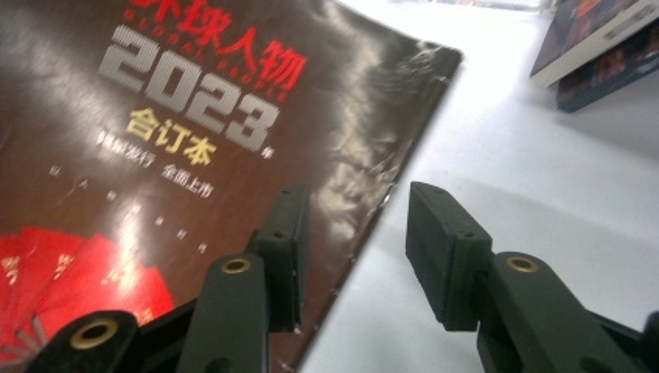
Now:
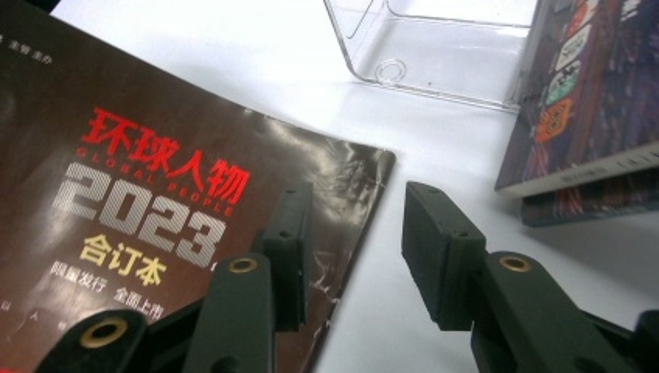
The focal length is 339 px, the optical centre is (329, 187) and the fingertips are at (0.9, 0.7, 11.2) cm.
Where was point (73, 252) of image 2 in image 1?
[120, 124]
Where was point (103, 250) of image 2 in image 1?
[150, 126]
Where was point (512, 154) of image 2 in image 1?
[550, 41]
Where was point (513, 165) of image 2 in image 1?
[551, 49]
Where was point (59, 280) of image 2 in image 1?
[106, 151]
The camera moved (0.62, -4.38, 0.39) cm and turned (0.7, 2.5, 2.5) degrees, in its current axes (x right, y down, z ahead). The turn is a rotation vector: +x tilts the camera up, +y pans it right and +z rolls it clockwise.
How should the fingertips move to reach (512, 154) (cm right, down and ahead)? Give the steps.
Same point in image 1: (550, 41)
Lens distortion: small
Without the rotation = (550, 41) rotated by (-0.7, -2.5, -2.5) degrees = (522, 41)
Parallax in y = 41 − 154 = -113 px
Pixels from centre = 41 − 187 = -146 px
Depth = (focal length × move down − pixels from centre × move ahead) ÷ parallax = (339 × (-4.38) − (-146) × 0.39) ÷ (-113) = (-1484.82 − (-56.94)) ÷ (-113) = -1427.88 ÷ (-113) = 12.6 cm
Right of the camera = (x − centre x) × depth ÷ focal length = (512 − 329) × 12.6 ÷ 339 = 6.8 cm
Down from the camera = (y − centre y) × depth ÷ focal length = (154 − 187) × 12.6 ÷ 339 = -1.2 cm
From the fingertips = (right, down, depth) − fingertips = (6.8, -1.2, 12.6) − (0.9, 0.7, 11.2) = (5.9, -1.9, 1.4) cm
If I closed now, would that point be between the fingertips? no
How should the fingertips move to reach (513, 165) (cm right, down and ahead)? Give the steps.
Same point in image 1: (551, 49)
Lens distortion: small
Without the rotation = (551, 49) rotated by (-0.7, -2.5, -2.5) degrees = (524, 48)
Parallax in y = 48 − 165 = -117 px
Pixels from centre = 48 − 187 = -139 px
Depth = (focal length × move down − pixels from centre × move ahead) ÷ parallax = (339 × (-4.38) − (-139) × 0.39) ÷ (-117) = (-1484.82 − (-54.21)) ÷ (-117) = -1430.61 ÷ (-117) = 12.2 cm
Right of the camera = (x − centre x) × depth ÷ focal length = (513 − 329) × 12.2 ÷ 339 = 6.6 cm
Down from the camera = (y − centre y) × depth ÷ focal length = (165 − 187) × 12.2 ÷ 339 = -0.8 cm
From the fingertips = (right, down, depth) − fingertips = (6.6, -0.8, 12.2) − (0.9, 0.7, 11.2) = (5.7, -1.5, 1.0) cm
If I closed now, would that point be between the fingertips? no
